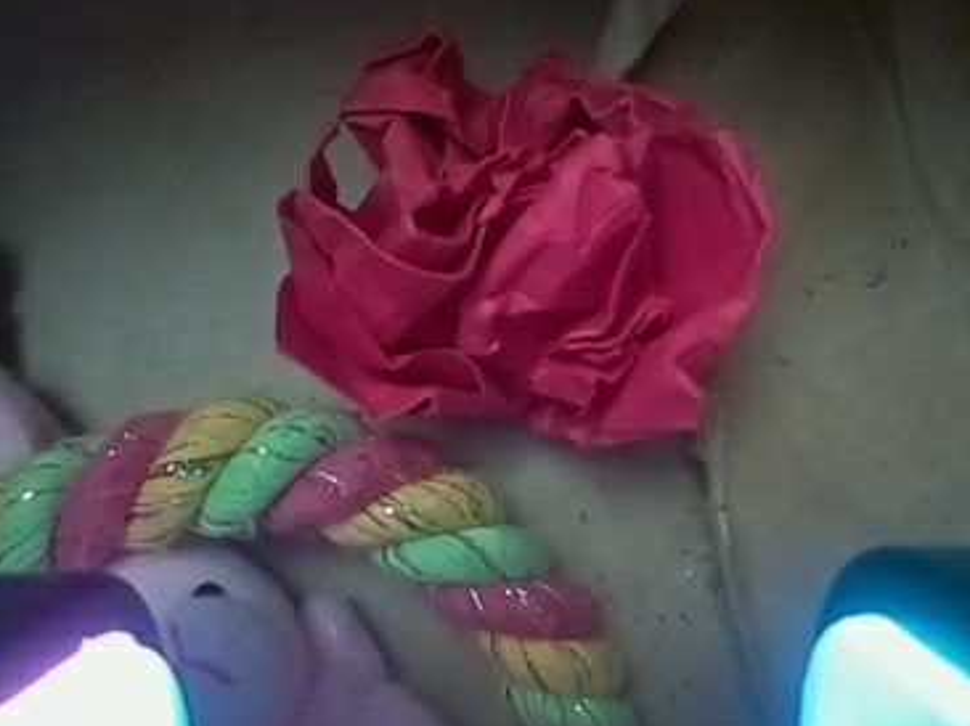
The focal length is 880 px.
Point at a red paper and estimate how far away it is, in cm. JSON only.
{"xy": [549, 253], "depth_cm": 9.7}
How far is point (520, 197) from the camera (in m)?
0.10
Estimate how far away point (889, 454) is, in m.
0.14
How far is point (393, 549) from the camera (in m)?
0.12
